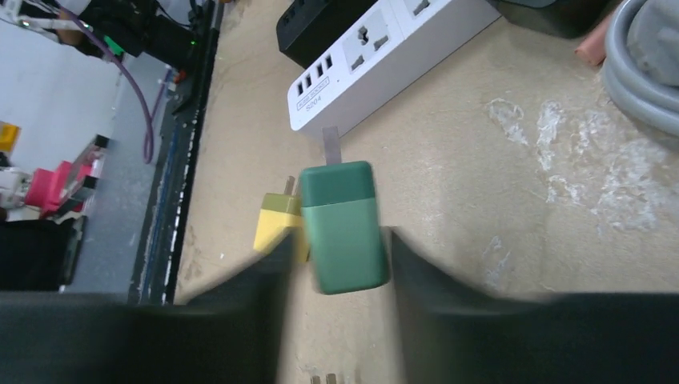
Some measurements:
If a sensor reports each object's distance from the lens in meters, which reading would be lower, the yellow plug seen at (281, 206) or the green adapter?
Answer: the green adapter
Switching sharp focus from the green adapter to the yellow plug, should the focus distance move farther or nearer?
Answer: farther
